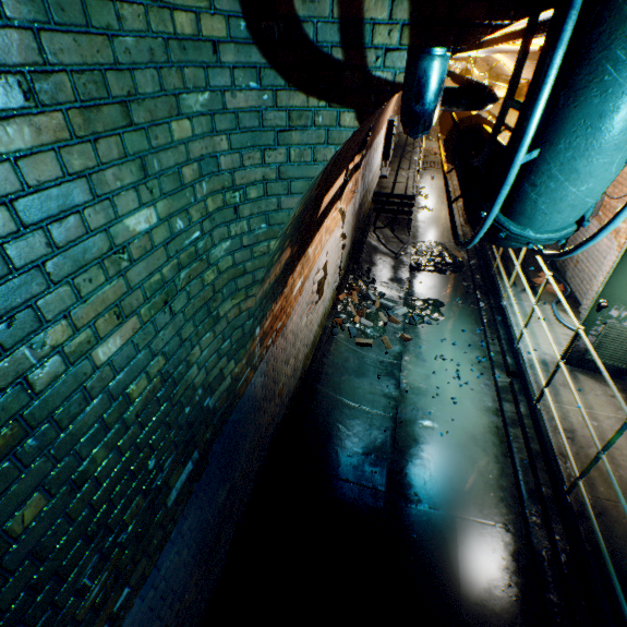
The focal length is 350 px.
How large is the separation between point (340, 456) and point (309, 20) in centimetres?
455

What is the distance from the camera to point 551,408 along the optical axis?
4.09 metres

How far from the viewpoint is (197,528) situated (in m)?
2.42

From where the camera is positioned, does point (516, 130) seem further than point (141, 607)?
No

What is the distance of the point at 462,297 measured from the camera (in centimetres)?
838

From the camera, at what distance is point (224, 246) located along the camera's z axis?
82.4 inches

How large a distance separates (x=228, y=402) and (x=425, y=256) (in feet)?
28.4

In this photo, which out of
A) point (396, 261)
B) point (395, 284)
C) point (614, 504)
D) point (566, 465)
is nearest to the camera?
point (614, 504)

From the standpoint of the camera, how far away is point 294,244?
10.7ft

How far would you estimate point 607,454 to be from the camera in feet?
12.7

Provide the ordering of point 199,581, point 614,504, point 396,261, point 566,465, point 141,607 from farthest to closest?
point 396,261 → point 566,465 → point 614,504 → point 199,581 → point 141,607

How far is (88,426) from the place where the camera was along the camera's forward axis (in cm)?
136

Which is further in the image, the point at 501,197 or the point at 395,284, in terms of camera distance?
the point at 395,284

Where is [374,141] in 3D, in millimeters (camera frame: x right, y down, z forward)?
(1592, -4432, 9029)

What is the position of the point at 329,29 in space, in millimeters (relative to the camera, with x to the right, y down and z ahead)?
(84, -1384, 1730)

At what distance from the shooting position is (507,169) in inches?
54.4

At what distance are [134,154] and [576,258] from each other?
26.4 ft

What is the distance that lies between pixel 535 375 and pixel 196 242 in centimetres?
504

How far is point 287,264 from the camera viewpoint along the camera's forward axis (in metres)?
3.22

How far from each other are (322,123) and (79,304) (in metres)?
1.54

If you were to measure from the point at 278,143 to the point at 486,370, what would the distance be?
591cm

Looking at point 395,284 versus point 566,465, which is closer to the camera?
point 566,465

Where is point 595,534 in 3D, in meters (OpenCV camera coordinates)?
(2.51, 1.97, 2.97)
